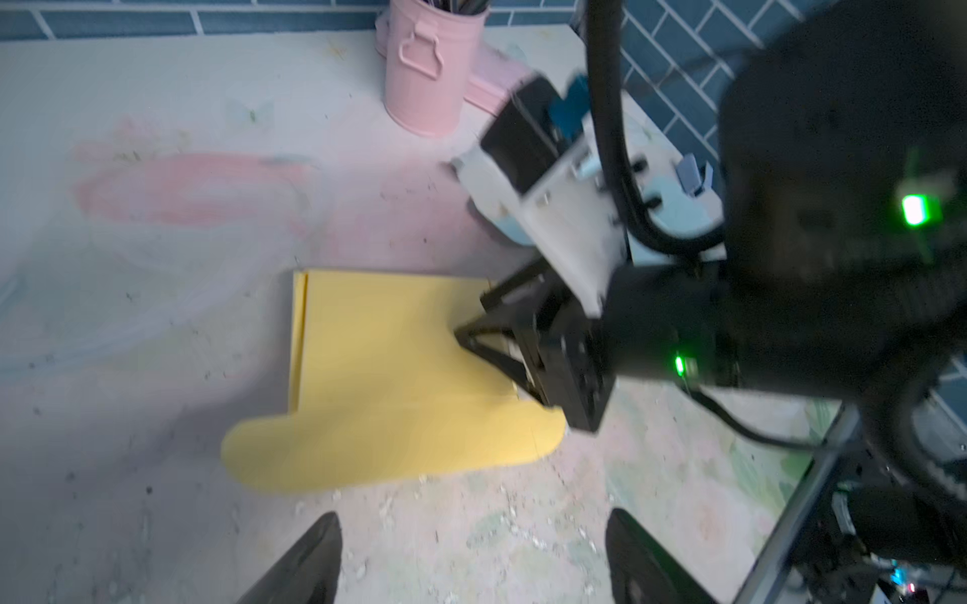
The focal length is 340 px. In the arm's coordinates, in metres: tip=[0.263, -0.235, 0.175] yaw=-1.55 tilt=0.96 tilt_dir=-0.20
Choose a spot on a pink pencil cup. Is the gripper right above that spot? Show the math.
Pink pencil cup: at (434, 39)
Where the gripper would land: (394, 518)
Error right in the picture: about -0.009 m (measured in the arm's xy plane; from this camera angle, the point appears right of the landing spot)
Error up in the picture: about 0.367 m
Picture right, in the arm's axes = (cos(yaw), sin(yaw)) = (cos(-1.55), sin(-1.55)) = (0.021, -1.000)
Picture up, in the arm's axes = (-sin(yaw), cos(yaw)) = (1.000, 0.021)
Move = error right * picture right + error up * picture up = -0.009 * (0.021, -1.000) + 0.367 * (1.000, 0.021) = (0.367, 0.017) m
Goal = tip + move = (0.263, -0.235) + (0.367, 0.017) = (0.630, -0.218) m
Length of the move = sqrt(0.367^2 + 0.017^2) = 0.367 m
Lined up (within 0.02 m)? 0.367 >= 0.02, so no
